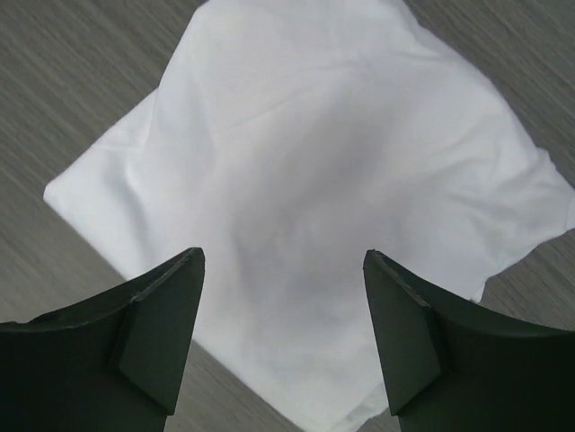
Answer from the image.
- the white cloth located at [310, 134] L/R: Right
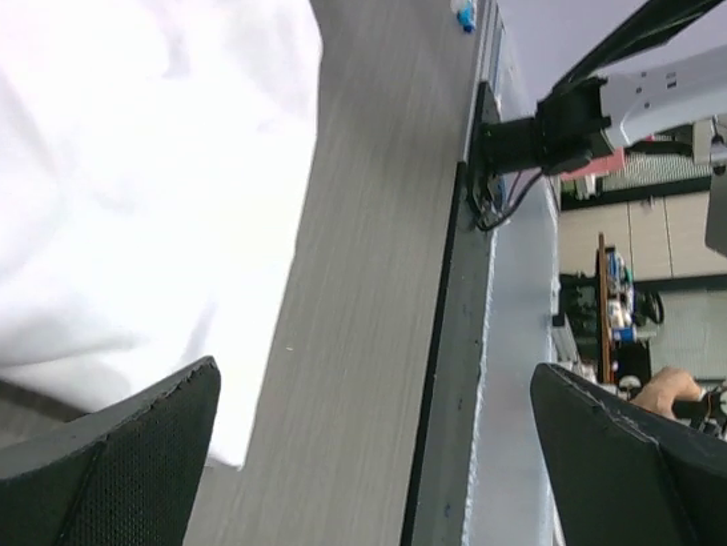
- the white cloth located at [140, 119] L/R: Left
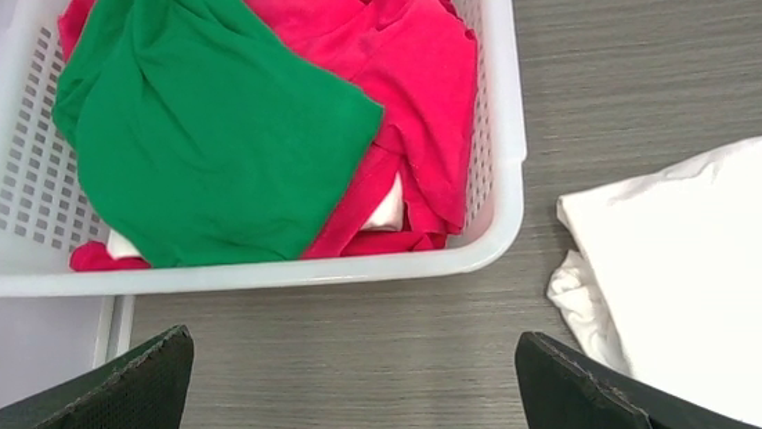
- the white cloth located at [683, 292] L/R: Right
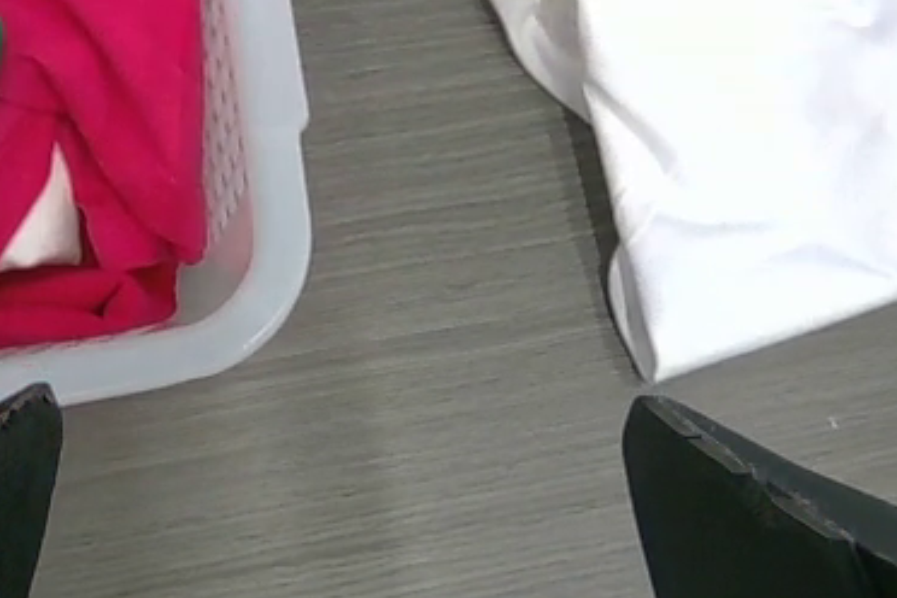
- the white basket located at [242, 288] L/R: Left
